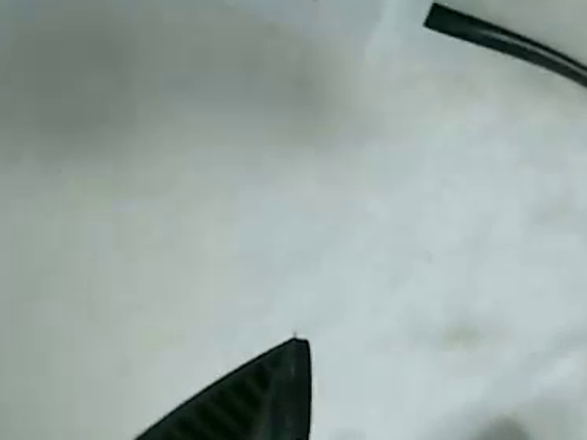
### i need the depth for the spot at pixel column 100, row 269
16.8 cm

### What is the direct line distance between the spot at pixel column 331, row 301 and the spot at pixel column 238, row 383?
5.8 cm

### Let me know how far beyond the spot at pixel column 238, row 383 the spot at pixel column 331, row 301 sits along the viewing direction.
5.4 cm

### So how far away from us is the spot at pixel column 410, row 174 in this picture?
16.5 cm

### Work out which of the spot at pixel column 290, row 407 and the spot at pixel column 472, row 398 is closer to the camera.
the spot at pixel column 290, row 407

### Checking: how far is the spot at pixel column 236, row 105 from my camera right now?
16.0 cm

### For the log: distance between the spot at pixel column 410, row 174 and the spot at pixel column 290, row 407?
6.7 cm

